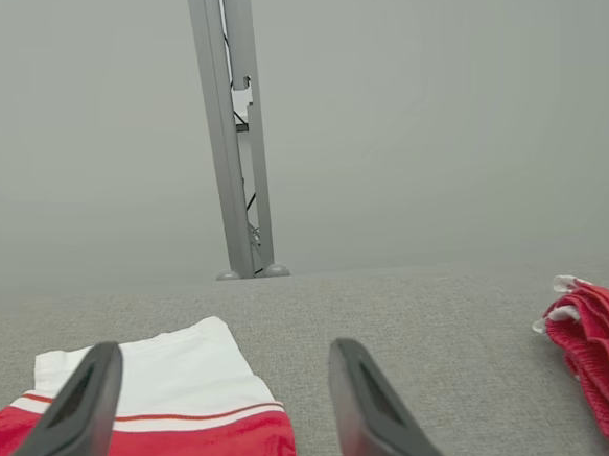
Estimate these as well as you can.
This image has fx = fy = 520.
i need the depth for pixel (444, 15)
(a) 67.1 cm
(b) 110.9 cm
(a) 67.1 cm
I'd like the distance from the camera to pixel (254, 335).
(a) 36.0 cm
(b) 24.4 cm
(a) 36.0 cm
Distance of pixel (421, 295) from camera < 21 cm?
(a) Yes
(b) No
(b) No
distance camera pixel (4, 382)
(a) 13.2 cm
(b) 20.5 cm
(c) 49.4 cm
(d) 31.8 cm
(d) 31.8 cm
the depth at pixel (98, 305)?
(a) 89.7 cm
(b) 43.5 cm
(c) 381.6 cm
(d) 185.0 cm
(b) 43.5 cm
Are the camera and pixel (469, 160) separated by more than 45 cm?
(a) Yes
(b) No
(a) Yes
